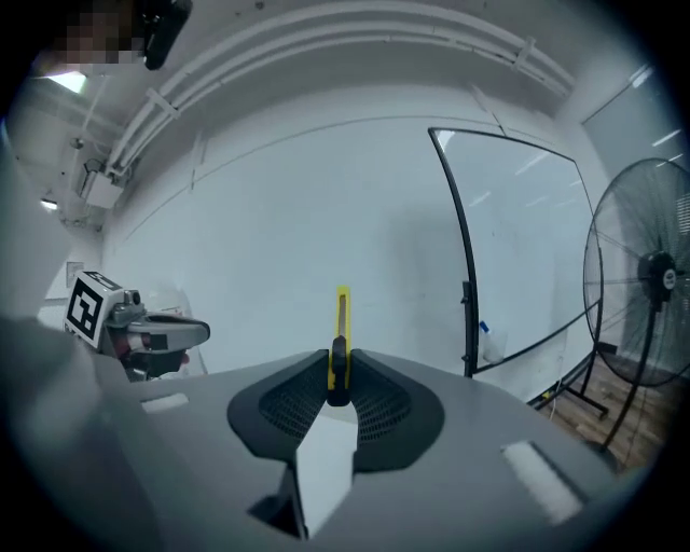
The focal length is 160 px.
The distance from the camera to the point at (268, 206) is 84.8 centimeters.
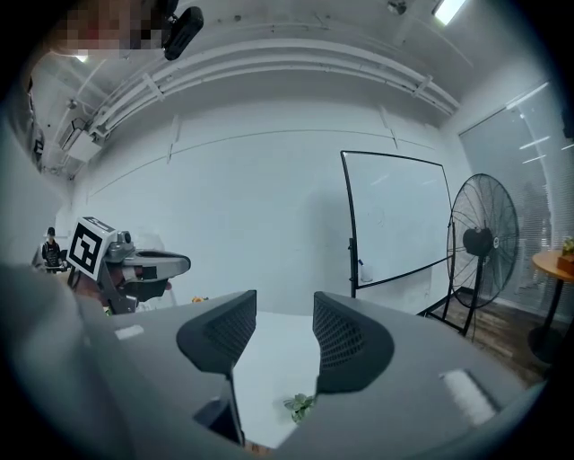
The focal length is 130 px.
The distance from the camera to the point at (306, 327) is 55.6 centimeters.
